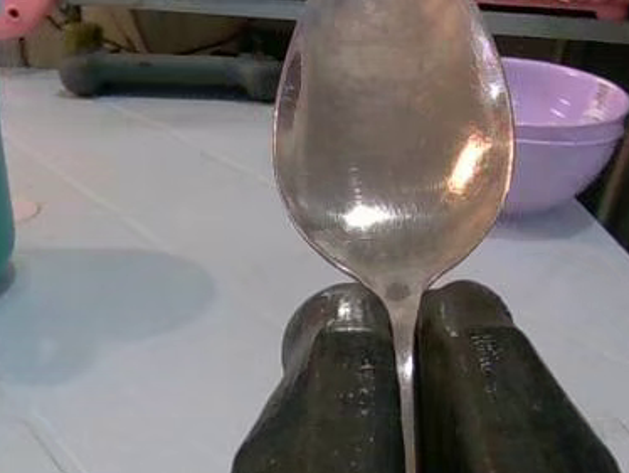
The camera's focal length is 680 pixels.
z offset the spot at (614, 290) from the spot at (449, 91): 23 centimetres
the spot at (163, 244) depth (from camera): 35 centimetres
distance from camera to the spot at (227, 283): 32 centimetres
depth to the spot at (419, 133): 12 centimetres
